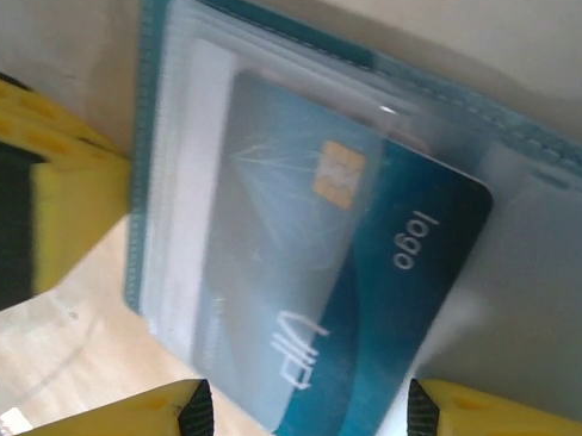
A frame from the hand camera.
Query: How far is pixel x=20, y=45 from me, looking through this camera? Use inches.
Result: The depth is 6.0 in.
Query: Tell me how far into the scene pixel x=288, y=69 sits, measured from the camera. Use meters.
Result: Estimated at 0.091 m.
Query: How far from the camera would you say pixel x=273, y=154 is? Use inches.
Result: Roughly 3.8 in.
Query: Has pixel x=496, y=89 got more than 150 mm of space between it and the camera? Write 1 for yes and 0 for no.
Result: 0
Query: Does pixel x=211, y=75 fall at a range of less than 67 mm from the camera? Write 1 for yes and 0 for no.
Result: 0
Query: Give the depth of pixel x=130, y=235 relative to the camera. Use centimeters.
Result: I'd estimate 13.8 cm.
